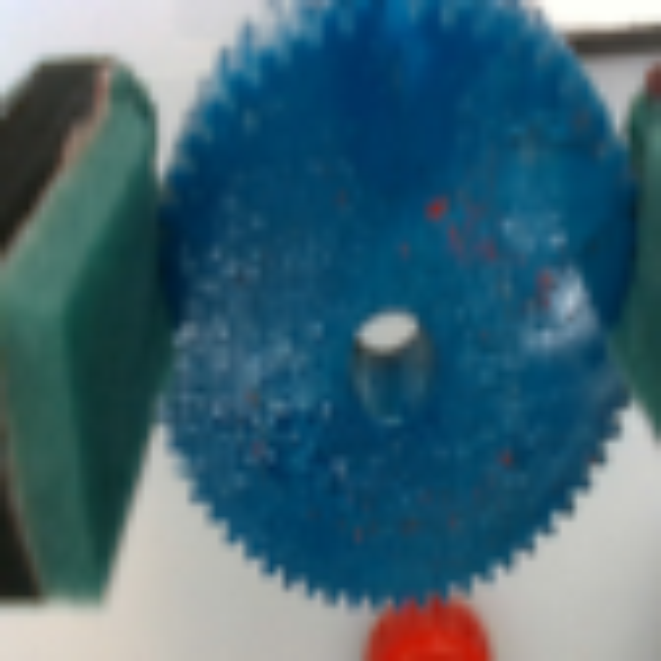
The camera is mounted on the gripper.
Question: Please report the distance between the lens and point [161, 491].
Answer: 32.0 centimetres

